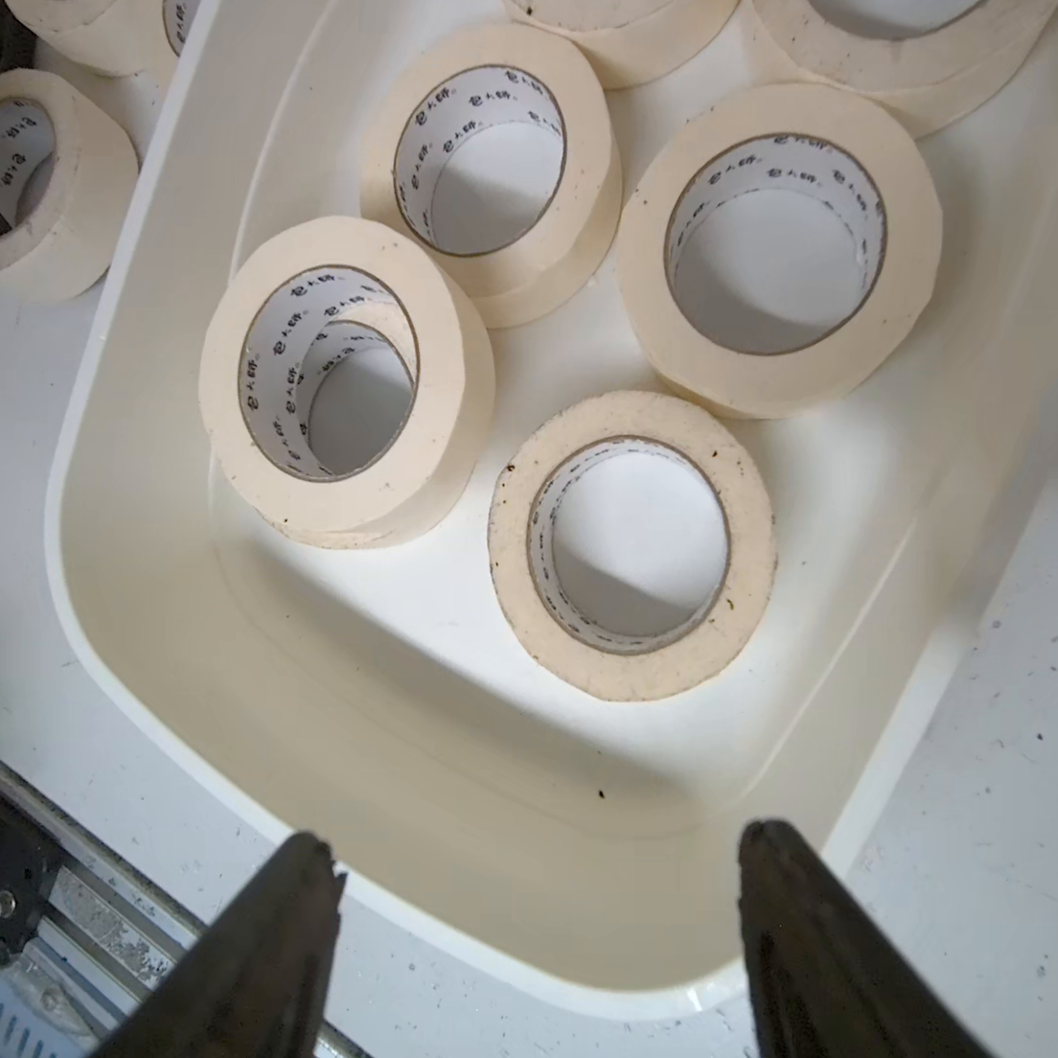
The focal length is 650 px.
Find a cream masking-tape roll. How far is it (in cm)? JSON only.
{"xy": [642, 23], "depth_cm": 26.6}
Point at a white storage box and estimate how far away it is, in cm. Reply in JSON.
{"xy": [534, 817], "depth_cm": 28.5}
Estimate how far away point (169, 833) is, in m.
0.346
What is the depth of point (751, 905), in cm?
9.3
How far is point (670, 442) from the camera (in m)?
0.253
